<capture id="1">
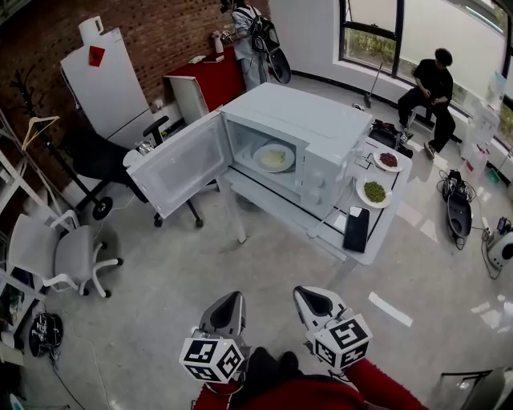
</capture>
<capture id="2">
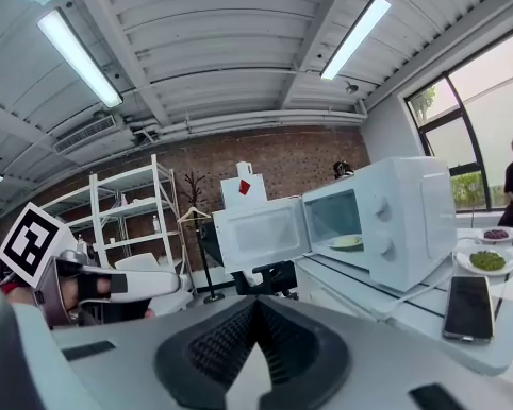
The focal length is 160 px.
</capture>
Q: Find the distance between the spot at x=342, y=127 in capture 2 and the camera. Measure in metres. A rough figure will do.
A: 2.8
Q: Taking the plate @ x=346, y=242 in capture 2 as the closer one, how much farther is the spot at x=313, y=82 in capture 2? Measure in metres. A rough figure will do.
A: 1.6
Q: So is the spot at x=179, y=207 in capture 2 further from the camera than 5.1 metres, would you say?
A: No
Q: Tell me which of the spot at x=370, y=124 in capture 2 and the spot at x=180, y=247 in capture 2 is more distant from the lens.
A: spot at x=370, y=124 in capture 2
